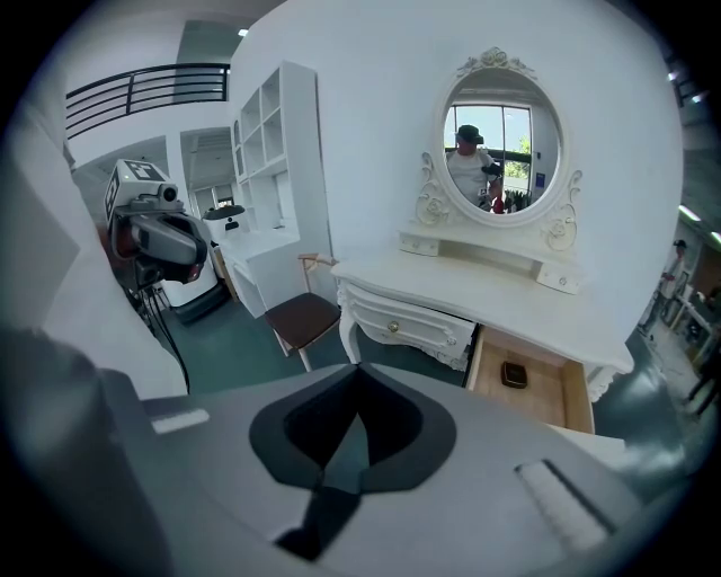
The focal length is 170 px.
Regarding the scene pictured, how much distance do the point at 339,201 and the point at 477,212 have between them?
34.16 inches

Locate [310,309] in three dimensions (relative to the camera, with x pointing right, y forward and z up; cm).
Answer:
(-31.7, 104.4, -15.5)

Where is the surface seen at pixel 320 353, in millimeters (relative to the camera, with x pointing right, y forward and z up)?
(-312, 1254, -532)

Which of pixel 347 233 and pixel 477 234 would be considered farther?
pixel 347 233

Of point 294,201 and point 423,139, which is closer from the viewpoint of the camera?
point 423,139

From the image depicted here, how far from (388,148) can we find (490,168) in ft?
1.672

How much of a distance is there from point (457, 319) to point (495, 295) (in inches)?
6.39

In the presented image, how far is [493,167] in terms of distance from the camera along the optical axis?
51.9 centimetres

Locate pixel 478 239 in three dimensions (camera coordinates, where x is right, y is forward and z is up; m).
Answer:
(0.474, 0.598, 0.183)

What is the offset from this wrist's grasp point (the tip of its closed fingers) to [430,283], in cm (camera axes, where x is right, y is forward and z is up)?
(23.4, 42.3, 5.7)

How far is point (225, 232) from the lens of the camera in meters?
1.745

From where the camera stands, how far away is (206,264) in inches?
65.48

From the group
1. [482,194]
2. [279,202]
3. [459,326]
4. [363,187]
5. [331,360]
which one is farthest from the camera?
[279,202]

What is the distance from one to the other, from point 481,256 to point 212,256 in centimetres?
263.7

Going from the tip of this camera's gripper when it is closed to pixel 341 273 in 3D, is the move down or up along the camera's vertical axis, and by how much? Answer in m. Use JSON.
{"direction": "up", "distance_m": 0.097}

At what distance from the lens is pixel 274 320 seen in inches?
37.79

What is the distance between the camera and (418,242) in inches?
28.62

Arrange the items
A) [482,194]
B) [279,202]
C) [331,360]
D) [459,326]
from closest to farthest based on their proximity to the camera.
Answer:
[459,326] → [482,194] → [331,360] → [279,202]

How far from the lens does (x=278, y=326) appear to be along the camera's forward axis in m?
0.920

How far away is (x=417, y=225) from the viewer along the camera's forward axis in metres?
0.782

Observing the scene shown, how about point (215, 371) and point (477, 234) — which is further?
point (215, 371)

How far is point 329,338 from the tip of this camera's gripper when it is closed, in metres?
1.357

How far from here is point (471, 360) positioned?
1.174 ft

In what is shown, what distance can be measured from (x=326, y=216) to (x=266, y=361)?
1231 millimetres

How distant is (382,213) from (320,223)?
0.516 metres

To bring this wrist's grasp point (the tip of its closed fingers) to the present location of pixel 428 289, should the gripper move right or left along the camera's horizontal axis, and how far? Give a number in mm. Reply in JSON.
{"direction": "right", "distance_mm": 216}

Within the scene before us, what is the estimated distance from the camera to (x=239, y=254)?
982 millimetres
